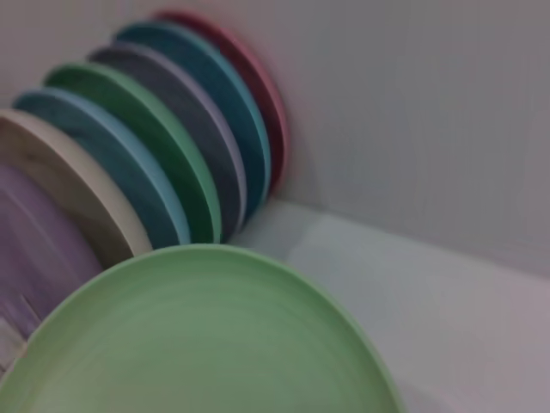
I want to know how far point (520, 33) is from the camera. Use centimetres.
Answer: 31.5
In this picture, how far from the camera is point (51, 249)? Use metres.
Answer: 0.300
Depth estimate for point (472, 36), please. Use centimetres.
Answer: 33.1
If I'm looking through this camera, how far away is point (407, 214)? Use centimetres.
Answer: 45.2
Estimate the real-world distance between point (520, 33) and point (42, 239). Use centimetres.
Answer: 30.5
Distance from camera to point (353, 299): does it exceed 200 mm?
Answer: Yes
